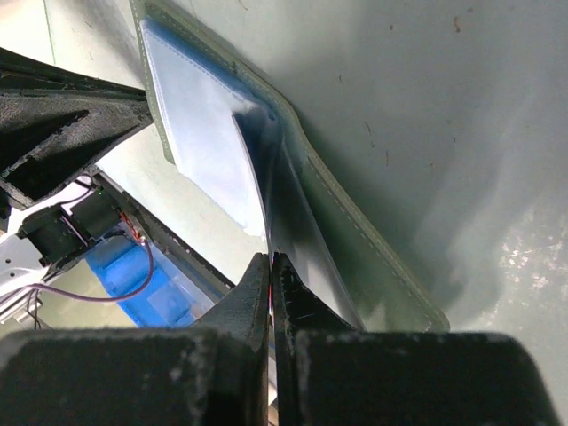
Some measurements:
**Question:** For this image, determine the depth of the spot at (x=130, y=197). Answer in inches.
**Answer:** About 20.5 inches

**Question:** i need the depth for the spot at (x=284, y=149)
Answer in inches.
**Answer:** About 5.1 inches

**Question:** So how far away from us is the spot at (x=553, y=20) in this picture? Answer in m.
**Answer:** About 0.059 metres

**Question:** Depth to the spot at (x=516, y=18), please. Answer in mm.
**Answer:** About 62 millimetres

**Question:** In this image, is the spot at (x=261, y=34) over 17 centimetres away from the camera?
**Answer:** No

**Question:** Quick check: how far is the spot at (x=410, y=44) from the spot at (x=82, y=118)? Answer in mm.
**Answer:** About 163 millimetres

